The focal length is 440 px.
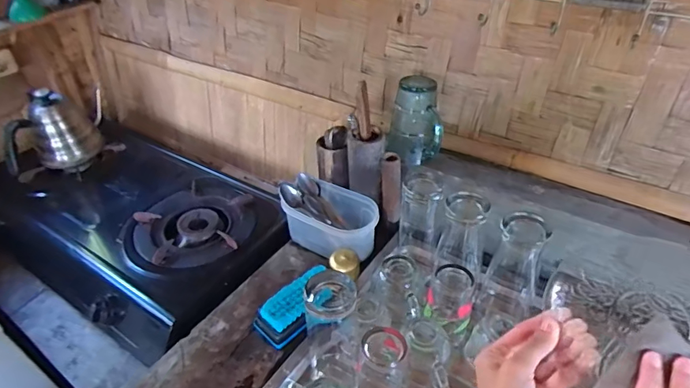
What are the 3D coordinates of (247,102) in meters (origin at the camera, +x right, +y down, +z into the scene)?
(-0.216, -0.202, 0.966)

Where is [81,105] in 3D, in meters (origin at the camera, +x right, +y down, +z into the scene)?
(-0.796, -0.267, 1.299)

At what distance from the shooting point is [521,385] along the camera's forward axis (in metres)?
0.325

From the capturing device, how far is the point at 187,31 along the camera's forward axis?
1012 millimetres

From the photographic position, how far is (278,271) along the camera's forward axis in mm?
703

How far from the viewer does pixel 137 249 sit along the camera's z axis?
0.759 meters

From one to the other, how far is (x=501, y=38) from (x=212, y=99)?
2.190 ft

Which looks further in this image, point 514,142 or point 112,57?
point 112,57

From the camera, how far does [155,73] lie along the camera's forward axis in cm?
112.2

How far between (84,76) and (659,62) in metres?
1.358

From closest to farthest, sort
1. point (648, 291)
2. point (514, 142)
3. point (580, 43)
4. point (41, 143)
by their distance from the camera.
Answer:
point (648, 291) < point (580, 43) < point (514, 142) < point (41, 143)

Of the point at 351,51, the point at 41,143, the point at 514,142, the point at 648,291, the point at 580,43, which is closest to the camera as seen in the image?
the point at 648,291

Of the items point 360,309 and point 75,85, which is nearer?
point 360,309

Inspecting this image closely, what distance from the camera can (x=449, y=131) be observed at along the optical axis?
2.429 feet

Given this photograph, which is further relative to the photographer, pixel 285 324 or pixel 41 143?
pixel 41 143

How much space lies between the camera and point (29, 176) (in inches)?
36.92

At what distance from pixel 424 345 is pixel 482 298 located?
15.9 cm

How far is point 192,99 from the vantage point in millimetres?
1087

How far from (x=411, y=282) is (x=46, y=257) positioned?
713 mm

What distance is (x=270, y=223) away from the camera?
0.811 meters

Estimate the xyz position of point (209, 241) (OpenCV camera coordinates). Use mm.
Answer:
(-255, 89, 810)

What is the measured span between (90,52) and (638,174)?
1.353 meters

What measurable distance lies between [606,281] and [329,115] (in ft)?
1.981
